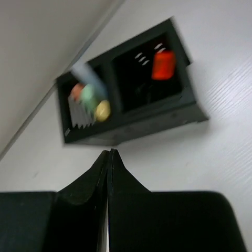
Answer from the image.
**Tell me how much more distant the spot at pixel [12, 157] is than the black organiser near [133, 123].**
296 millimetres

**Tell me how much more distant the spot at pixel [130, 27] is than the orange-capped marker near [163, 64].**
145 millimetres

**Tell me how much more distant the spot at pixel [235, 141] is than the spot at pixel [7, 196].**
278 millimetres

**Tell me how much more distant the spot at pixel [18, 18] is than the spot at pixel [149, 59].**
64 millimetres

